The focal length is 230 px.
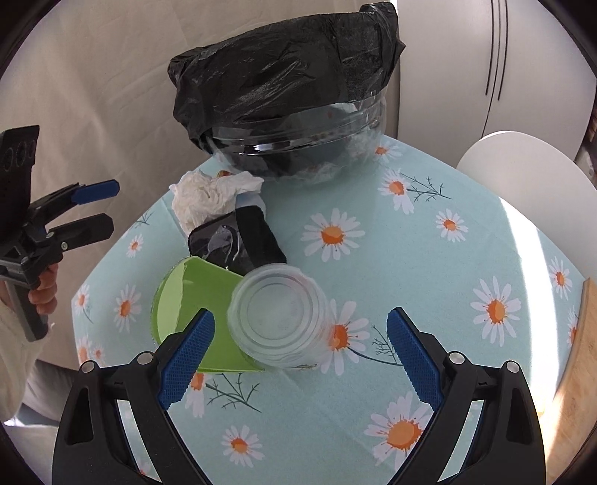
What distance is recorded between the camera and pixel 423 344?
0.250 ft

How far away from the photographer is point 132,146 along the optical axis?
1.273 ft

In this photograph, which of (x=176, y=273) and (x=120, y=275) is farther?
(x=120, y=275)

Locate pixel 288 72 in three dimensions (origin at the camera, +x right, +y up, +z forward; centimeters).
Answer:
(-0.7, 12.1, 12.4)

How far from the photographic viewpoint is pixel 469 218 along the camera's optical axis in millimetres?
200

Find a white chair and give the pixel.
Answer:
[530,175]

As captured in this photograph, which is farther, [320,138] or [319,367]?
[320,138]

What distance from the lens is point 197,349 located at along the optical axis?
0.090 m

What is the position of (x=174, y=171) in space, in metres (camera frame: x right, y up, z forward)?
(-0.318, 0.199, 0.507)

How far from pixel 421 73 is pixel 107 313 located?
1.394m

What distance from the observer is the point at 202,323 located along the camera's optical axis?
97 mm

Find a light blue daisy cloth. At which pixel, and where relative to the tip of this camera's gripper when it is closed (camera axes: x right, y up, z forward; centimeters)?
[429, 261], offset (12.1, 2.4, 5.9)

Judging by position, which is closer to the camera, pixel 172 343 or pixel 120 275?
pixel 172 343

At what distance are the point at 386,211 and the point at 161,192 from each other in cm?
54.5

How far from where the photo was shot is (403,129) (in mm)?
1123

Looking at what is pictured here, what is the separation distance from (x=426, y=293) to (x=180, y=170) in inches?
23.44

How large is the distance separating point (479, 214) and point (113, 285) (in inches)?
19.30

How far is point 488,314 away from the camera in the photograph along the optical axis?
0.481ft

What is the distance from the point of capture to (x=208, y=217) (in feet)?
0.669
